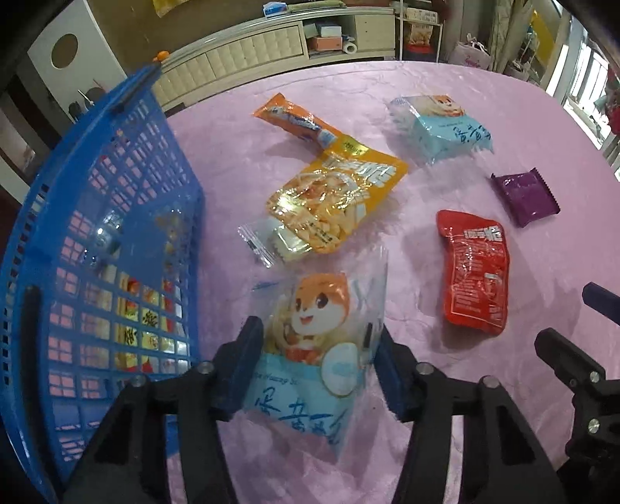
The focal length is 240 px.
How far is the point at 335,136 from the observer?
167mm

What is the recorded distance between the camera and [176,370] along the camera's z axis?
12.2 cm

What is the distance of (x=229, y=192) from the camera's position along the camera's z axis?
0.191 meters

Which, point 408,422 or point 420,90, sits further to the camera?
point 420,90

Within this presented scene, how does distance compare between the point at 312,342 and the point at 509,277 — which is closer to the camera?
the point at 312,342

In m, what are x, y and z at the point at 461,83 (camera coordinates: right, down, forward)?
(0.226, -0.270, 0.231)

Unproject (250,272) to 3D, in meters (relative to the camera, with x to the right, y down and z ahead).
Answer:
(-0.042, 0.008, 0.156)

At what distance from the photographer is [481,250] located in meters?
0.130

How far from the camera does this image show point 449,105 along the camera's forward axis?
15.7 centimetres

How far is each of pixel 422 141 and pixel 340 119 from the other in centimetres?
9.8

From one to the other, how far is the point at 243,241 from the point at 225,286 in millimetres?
35

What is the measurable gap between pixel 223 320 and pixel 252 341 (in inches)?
2.38

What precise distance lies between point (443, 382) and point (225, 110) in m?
0.350

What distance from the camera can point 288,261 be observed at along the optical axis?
147 millimetres

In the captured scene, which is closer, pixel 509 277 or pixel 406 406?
pixel 406 406

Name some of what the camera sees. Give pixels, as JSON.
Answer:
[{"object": "clear-and-light-blue cartoon-fox snack packet", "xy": [310, 360]}, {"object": "blue plastic mesh basket", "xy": [97, 248]}]

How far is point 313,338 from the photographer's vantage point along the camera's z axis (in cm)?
9.8

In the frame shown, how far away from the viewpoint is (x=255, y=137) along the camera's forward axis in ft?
0.715
